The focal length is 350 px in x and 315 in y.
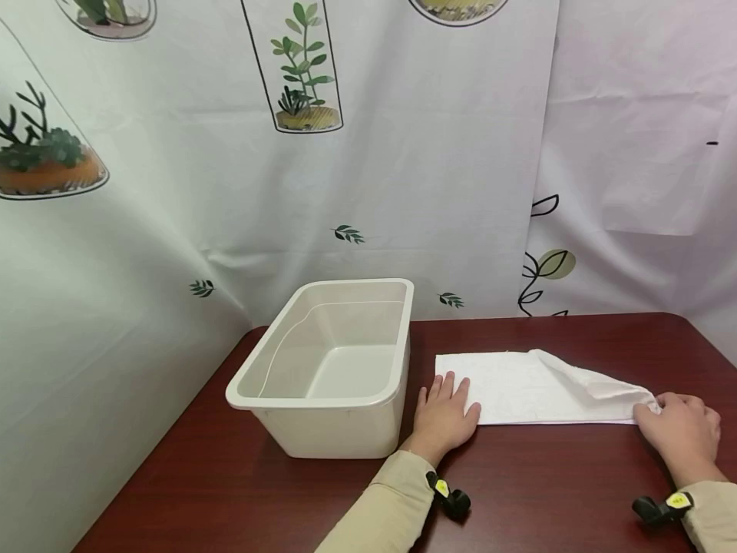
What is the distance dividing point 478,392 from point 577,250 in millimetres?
372

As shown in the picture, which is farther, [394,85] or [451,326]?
[451,326]

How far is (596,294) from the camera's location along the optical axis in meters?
0.699

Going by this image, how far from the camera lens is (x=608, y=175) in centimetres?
56.6

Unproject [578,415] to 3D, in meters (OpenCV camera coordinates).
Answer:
(0.330, 0.243, 0.513)

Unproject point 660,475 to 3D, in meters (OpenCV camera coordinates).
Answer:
(0.380, 0.289, 0.411)

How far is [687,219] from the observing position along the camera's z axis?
522mm

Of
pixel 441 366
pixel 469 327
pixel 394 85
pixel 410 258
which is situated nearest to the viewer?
pixel 394 85

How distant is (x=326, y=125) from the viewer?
597mm

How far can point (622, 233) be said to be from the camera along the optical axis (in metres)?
0.605

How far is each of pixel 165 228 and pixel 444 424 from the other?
56.4 centimetres

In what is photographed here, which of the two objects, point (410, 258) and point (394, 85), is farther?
point (410, 258)

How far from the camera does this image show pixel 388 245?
0.723 m

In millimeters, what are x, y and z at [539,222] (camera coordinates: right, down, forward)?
(332, -117, 648)

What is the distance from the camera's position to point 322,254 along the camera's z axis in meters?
0.754

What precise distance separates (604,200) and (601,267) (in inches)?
6.31

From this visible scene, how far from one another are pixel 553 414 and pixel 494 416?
0.093 metres

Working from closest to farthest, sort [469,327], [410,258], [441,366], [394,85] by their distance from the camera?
1. [394,85]
2. [441,366]
3. [410,258]
4. [469,327]

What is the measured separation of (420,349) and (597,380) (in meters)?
0.350

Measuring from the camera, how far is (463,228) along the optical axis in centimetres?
67.7

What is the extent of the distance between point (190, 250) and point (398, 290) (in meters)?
0.383

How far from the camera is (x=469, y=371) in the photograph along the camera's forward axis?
638 millimetres
